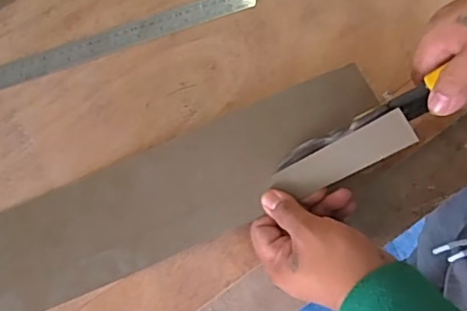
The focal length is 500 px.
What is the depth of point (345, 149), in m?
0.406
